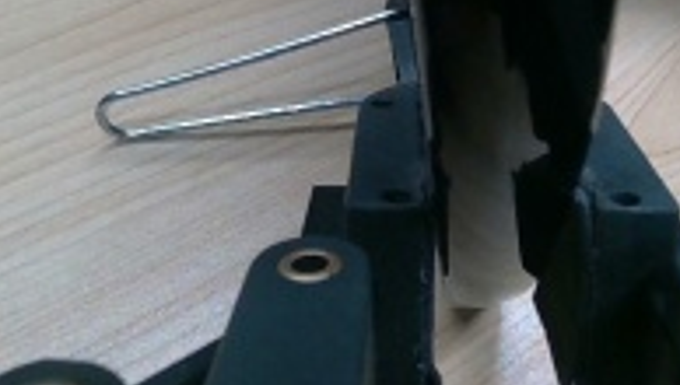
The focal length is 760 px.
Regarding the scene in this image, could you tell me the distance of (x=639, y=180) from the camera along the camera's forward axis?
79 mm

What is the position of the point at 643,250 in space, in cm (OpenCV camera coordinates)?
(3.0, 0.6, 7.4)

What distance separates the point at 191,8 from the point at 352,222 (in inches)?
6.20

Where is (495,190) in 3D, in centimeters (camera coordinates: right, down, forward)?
(1.5, 0.0, 7.2)

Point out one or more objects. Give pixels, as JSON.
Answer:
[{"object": "bent wire stand", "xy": [222, 89]}]

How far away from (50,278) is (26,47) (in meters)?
0.08

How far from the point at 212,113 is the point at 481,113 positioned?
0.438 feet

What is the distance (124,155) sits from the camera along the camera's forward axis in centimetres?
17.9

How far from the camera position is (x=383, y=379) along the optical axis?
0.276ft

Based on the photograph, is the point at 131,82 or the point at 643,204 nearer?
the point at 643,204

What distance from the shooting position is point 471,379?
142 mm

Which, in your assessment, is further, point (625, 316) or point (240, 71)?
point (240, 71)

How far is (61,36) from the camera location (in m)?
0.21

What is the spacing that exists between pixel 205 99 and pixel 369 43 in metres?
0.05

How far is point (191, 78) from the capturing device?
0.634ft

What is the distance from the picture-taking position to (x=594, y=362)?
7.9 cm

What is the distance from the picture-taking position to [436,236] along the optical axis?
0.08 metres

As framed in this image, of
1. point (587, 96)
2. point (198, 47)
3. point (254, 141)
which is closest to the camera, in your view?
point (587, 96)
